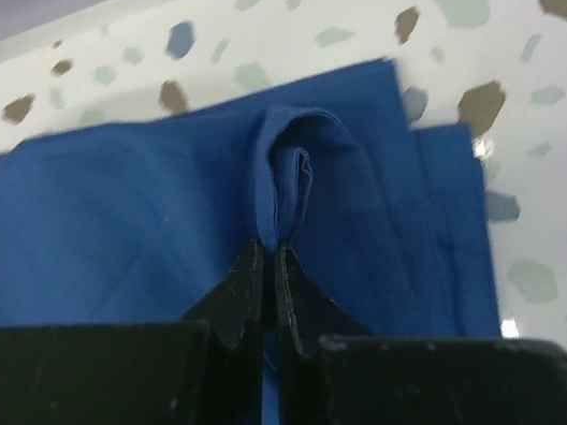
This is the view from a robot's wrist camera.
Who's closer to the camera, the spot at pixel (386,357) or the spot at pixel (215,158)? That would be the spot at pixel (386,357).
How much distance separates the camera from the spot at pixel (156,222) in millimetres? Around 167mm.
Distance of the spot at pixel (156,222) relative to the spot at pixel (386,134) in millimetres? Looks like 96mm.
